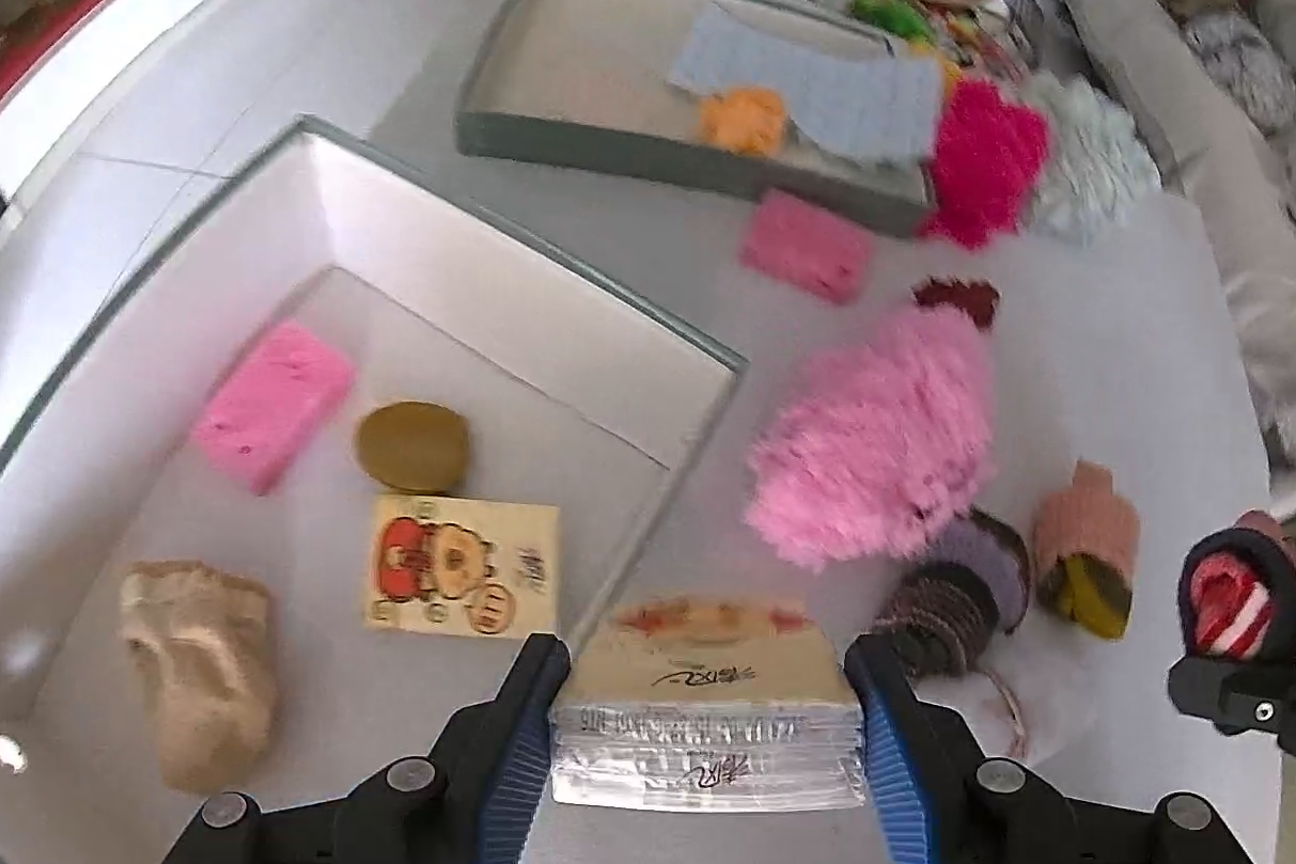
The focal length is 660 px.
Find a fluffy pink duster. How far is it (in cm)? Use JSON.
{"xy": [862, 465], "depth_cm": 25.3}
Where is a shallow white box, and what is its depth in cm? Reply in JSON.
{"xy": [590, 397], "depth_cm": 27.0}
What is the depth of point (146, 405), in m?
0.19
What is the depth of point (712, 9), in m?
0.39
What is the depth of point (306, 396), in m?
0.23
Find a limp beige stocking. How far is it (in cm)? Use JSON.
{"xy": [192, 624], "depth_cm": 17.5}
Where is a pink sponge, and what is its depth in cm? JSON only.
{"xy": [281, 392], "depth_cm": 22.9}
